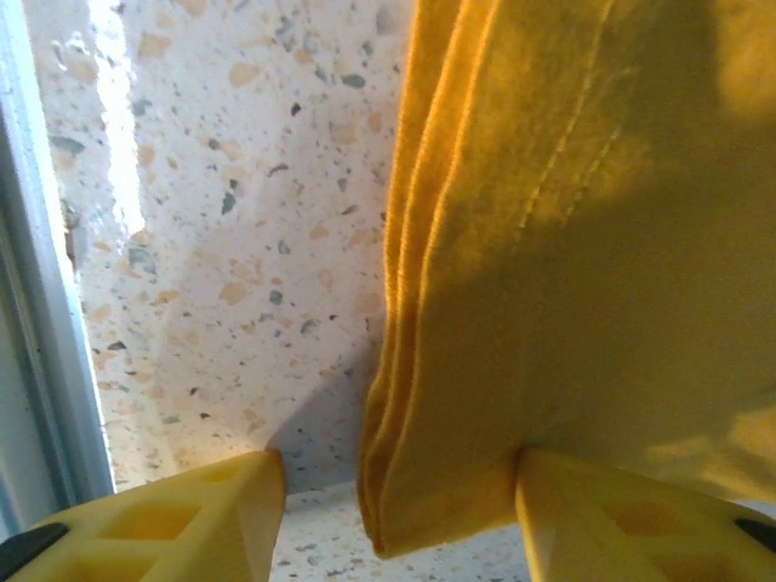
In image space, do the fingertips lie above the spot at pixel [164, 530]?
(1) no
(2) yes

(2)

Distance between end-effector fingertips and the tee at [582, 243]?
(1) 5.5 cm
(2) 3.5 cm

(1)

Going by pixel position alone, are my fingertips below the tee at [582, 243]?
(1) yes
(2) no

(1)

